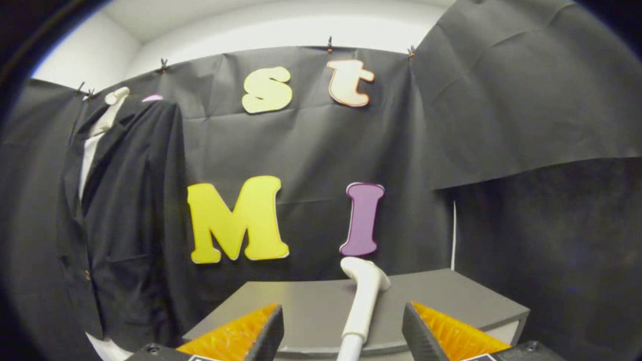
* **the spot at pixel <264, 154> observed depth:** 83.5 cm.
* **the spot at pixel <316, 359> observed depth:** 21.6 cm.
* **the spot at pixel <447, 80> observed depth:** 65.2 cm.
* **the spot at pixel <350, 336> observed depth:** 21.6 cm.
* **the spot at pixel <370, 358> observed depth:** 21.2 cm.
